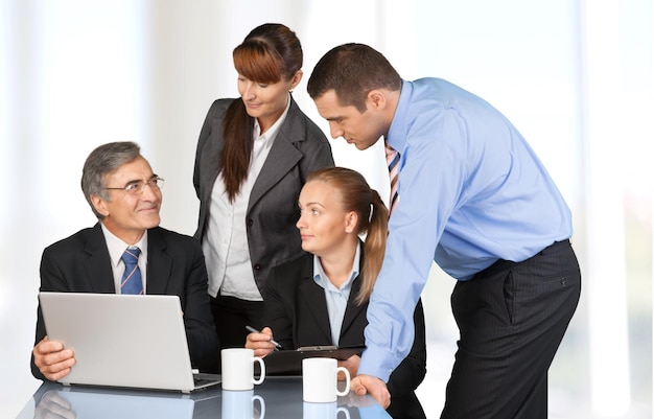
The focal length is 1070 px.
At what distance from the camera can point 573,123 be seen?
5258mm

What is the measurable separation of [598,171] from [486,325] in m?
2.60

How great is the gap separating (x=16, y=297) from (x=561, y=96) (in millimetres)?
2849

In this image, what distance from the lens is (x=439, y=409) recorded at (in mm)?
5391

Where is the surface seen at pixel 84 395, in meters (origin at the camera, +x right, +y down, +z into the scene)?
(-0.56, 0.43, 2.47)

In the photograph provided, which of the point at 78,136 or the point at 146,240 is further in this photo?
the point at 78,136

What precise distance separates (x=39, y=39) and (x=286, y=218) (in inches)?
97.2

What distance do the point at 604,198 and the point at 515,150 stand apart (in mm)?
2620

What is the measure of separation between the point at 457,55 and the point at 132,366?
3.28 metres

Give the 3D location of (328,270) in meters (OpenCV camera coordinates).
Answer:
(0.00, 0.17, 3.08)

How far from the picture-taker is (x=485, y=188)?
8.70 ft

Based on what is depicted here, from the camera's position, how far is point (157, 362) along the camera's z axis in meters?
2.42

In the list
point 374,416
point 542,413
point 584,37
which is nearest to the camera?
point 374,416

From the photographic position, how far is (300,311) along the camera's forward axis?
10.0 ft

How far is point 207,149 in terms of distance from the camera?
134 inches

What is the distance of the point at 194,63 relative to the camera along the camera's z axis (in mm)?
5324

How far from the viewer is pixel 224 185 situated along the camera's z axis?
3.35 meters

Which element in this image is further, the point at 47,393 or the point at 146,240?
the point at 146,240

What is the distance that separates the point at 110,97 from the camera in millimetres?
5355

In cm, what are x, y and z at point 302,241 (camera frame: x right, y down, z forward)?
(-7, 10, 319)

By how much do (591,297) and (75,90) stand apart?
274cm

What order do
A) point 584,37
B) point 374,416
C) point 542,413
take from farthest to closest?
1. point 584,37
2. point 542,413
3. point 374,416

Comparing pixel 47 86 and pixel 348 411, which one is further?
pixel 47 86
